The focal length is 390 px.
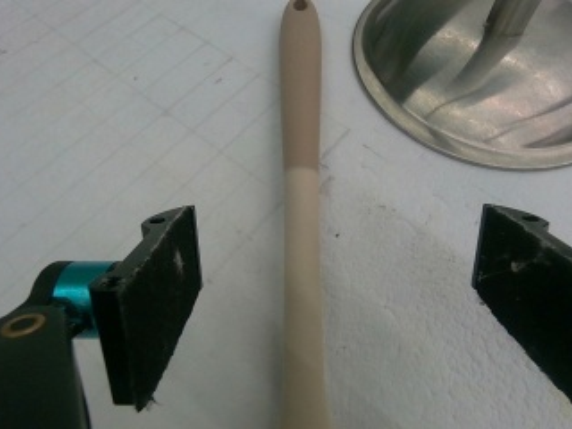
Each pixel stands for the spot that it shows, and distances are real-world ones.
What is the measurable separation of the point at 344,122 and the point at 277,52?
0.059 metres

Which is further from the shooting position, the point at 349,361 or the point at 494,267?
the point at 349,361

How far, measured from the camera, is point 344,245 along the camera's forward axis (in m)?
0.161

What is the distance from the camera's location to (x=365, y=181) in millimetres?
174

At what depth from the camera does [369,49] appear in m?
0.206

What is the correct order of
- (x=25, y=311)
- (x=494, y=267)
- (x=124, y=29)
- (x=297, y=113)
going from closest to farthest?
(x=25, y=311) < (x=494, y=267) < (x=297, y=113) < (x=124, y=29)

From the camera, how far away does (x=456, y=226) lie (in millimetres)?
163

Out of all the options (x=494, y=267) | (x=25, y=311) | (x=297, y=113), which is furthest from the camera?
(x=297, y=113)

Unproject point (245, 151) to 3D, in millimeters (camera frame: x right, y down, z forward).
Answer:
(-19, -30, 184)

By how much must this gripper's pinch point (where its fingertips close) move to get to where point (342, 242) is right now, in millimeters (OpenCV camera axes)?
(12, 5, 50)

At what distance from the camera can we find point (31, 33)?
22.2 centimetres

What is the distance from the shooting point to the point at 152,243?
0.262 feet

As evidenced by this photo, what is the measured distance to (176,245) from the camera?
89 millimetres

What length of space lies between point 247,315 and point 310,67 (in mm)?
124

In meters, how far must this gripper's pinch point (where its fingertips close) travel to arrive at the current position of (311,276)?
0.038

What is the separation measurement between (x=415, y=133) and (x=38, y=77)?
19.7 cm

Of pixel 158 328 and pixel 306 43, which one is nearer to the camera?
pixel 158 328

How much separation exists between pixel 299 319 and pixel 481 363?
0.067m

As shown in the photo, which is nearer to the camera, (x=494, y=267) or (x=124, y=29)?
(x=494, y=267)

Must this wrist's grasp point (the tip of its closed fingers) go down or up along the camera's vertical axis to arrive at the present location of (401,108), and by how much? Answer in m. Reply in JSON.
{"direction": "up", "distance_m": 0.058}

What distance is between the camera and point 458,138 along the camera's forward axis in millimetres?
179

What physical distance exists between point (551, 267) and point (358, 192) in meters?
0.101

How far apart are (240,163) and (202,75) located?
0.060 m

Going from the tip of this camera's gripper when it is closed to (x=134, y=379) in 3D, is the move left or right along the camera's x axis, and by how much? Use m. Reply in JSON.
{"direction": "left", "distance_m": 0.038}

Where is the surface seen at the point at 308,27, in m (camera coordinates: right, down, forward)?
(0.012, -0.099, 0.206)

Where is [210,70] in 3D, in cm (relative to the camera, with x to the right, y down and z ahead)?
(-4.0, -7.7, 20.8)

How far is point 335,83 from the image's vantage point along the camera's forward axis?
201 mm
